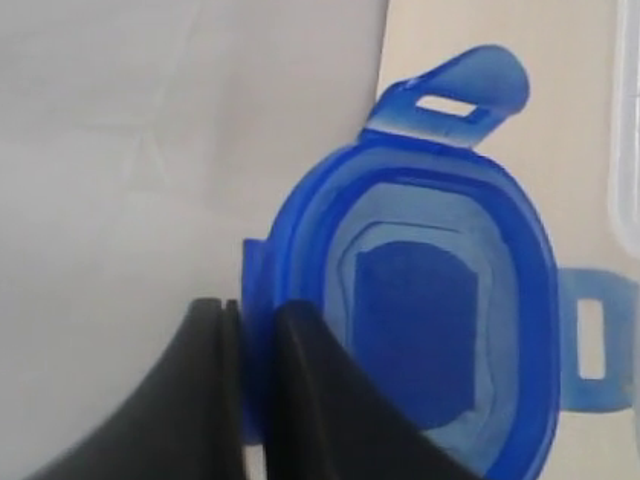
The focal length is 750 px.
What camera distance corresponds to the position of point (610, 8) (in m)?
0.41

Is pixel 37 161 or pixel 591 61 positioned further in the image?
pixel 37 161

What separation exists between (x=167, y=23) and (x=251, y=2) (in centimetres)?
7.4

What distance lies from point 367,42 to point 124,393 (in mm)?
344

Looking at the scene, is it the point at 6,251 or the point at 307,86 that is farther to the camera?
the point at 307,86

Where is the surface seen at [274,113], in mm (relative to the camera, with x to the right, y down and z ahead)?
(-36, -100, 587)

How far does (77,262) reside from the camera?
51.0 cm

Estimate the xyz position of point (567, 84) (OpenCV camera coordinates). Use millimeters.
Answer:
(139, -88, 434)

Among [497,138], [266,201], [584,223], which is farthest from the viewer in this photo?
[266,201]

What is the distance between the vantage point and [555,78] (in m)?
0.44

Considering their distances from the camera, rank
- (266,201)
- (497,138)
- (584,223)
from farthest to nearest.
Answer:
1. (266,201)
2. (497,138)
3. (584,223)

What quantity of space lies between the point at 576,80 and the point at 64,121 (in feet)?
1.08

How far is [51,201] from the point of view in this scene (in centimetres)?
50.3

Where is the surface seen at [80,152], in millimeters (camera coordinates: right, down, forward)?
(-168, -61, 514)

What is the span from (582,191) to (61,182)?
0.33 meters

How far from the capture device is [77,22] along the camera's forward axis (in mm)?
517

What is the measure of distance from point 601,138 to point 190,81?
0.29 m

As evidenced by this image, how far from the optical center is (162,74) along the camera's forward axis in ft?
1.79

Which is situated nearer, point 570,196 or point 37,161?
point 570,196

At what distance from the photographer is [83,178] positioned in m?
0.51

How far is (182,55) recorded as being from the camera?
553 mm

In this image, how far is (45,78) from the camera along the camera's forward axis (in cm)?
50.5

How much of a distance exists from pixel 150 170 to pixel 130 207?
0.03 metres
